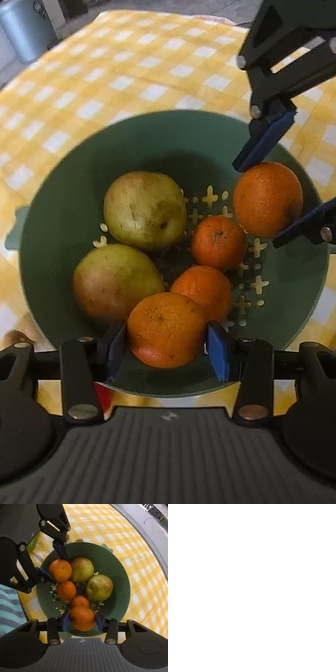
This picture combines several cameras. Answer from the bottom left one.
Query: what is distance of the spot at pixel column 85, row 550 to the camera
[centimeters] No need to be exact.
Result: 22 centimeters.
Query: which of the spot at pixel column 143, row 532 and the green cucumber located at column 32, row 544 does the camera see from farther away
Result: The spot at pixel column 143, row 532.
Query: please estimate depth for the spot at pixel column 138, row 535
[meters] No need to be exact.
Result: 0.40 meters.
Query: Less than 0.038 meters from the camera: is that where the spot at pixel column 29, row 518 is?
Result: No.
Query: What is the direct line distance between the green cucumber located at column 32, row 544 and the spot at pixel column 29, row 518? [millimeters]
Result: 186 millimeters.
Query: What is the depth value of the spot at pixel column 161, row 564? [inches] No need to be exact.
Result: 42 inches.
